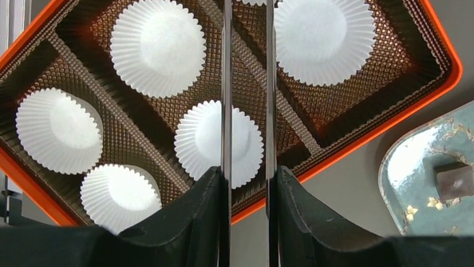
- On a round trip from its current spot to the paper cup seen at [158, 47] and back, does the gripper's return leg head left in the camera view?
- No
- Which half of the photo should I crop off to remove the paper cup, left or right?
- Left
